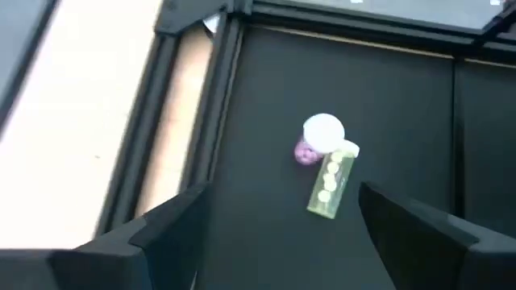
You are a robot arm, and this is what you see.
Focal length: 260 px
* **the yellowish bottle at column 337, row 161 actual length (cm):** 6.4
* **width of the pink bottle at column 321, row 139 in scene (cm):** 2.5
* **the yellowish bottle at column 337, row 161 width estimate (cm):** 2.4
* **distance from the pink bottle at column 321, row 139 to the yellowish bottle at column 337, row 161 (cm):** 5.6
